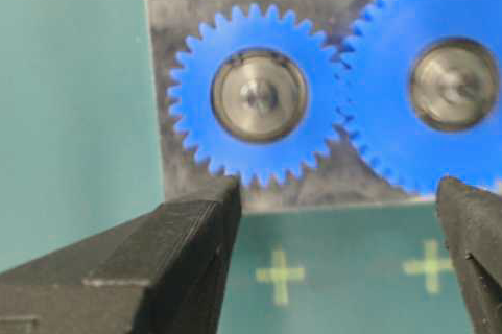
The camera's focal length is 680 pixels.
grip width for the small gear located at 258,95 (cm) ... 6
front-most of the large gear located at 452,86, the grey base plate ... large gear
